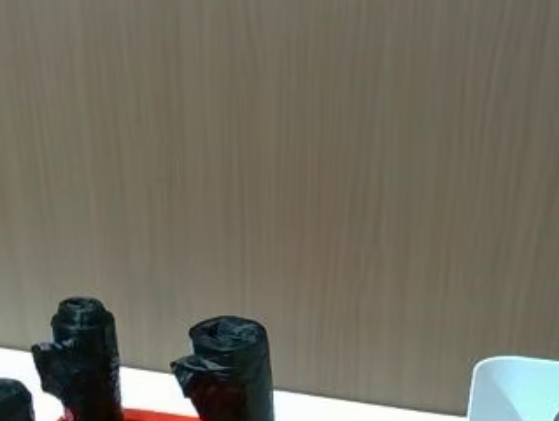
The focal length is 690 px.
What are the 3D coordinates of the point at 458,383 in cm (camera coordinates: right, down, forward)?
(15.6, 15.2, 60.2)

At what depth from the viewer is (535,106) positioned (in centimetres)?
53.2

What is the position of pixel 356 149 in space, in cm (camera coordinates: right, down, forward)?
(6.2, -4.8, 57.2)

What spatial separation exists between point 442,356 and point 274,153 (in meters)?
0.23

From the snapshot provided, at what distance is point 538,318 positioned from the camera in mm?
571

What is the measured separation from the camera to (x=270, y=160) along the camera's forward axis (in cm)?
59.2

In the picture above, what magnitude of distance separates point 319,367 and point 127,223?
224 mm

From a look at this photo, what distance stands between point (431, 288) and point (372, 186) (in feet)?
0.33

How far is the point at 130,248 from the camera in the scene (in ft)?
2.13

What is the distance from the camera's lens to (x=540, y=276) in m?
0.56

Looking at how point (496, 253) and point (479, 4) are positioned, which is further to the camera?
point (496, 253)

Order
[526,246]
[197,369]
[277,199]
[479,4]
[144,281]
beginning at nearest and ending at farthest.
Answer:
[197,369] → [479,4] → [526,246] → [277,199] → [144,281]

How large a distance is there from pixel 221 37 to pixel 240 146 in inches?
3.50

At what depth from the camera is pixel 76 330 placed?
0.41 meters

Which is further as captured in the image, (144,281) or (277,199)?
(144,281)

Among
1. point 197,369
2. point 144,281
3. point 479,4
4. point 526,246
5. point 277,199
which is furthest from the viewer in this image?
point 144,281

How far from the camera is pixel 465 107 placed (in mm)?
544

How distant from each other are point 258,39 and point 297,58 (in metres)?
0.04

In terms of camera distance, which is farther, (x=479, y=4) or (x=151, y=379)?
(x=151, y=379)

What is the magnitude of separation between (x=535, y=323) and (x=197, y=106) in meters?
0.33

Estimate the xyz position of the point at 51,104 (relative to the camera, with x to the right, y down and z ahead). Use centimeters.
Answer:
(-20.8, -9.6, 63.0)

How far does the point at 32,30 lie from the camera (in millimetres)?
616

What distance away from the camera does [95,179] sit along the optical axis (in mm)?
638
